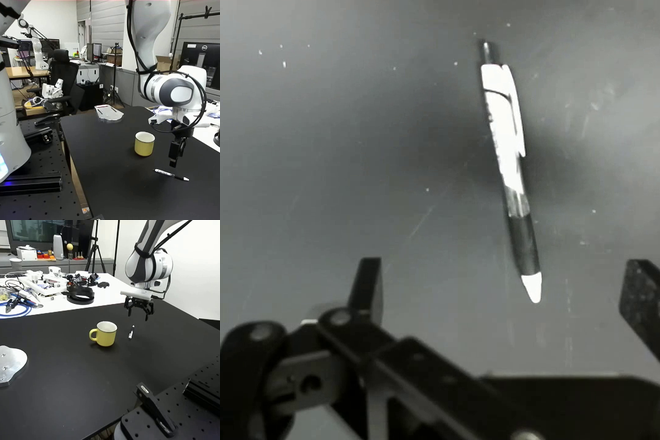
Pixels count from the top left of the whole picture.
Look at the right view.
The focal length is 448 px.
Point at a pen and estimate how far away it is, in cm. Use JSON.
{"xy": [505, 140], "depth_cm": 22.4}
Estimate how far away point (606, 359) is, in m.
0.277
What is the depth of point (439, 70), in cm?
21.9
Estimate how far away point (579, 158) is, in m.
0.230
